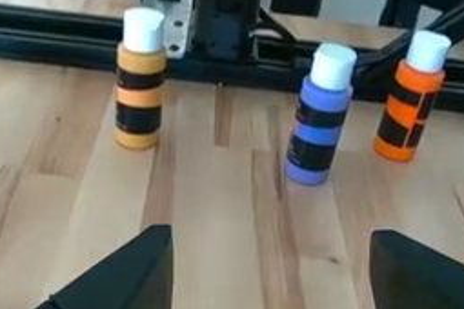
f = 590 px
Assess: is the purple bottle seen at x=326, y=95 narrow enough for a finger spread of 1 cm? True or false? False
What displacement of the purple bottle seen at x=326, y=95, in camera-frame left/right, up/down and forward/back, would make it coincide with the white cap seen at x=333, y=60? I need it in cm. 0.3 cm to the right, 2.1 cm up, 1.0 cm back
